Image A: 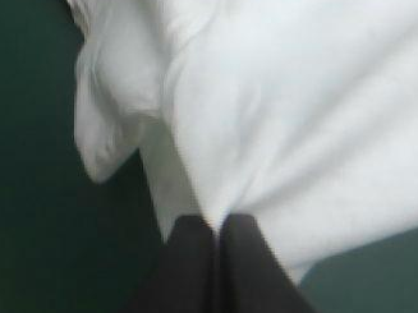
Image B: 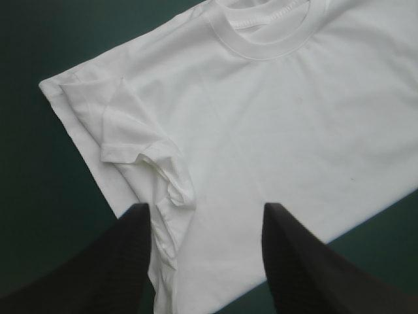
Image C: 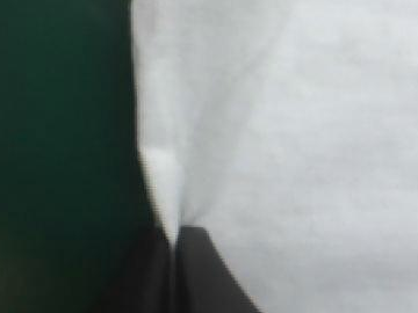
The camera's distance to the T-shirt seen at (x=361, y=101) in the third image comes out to 12.4 centimeters.
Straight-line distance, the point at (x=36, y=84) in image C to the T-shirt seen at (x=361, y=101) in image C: 6.8 centimeters.
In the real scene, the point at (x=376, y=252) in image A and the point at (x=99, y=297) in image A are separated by 13.1 centimeters, point to point.
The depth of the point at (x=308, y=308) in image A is 8.5 centimeters.
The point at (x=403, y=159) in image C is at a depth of 12.6 centimeters.
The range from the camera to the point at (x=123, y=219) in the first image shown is 30.6 centimeters.
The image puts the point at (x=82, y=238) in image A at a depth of 30.4 centimeters.
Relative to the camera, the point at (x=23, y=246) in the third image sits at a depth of 12.1 centimeters.
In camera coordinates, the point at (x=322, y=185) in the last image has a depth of 12.5 centimeters.
